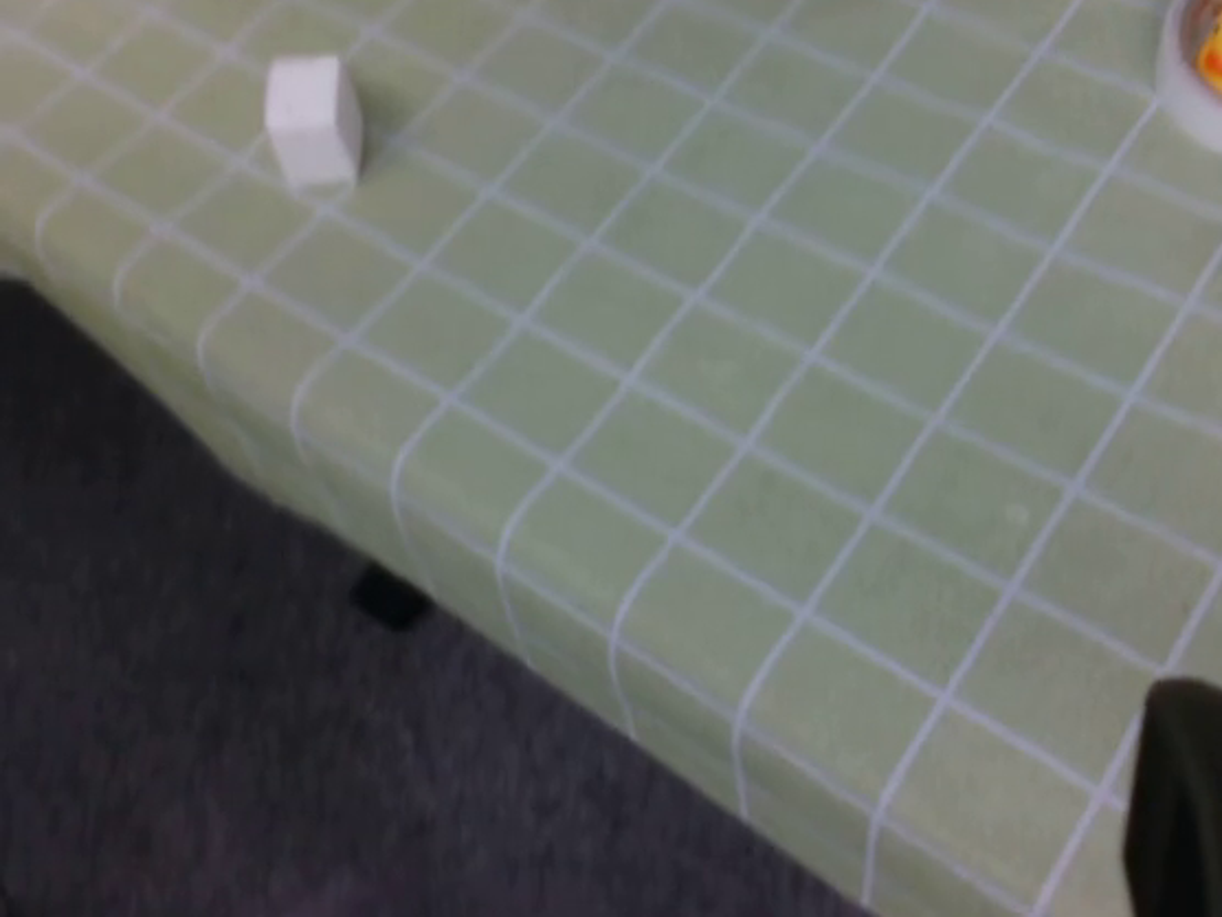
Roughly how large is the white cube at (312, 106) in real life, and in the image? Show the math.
Actual size ≈ 4.6 cm
Edge pixels: (310, 58), (316, 184)
Apparent size = √((316 - 310)² + (184 - 58)²) = 126 px
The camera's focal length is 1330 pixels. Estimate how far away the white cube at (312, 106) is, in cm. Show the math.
Distance = focal length × actual size / apparent size = 1330 × 4.6 / 126 = 48.6 cm
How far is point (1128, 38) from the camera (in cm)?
50.6
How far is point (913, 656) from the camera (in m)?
0.395
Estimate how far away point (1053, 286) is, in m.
0.454
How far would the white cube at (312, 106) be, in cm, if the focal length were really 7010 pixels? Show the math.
Distance = focal length × actual size / apparent size = 7010 × 4.6 / 126 = 255.9 cm
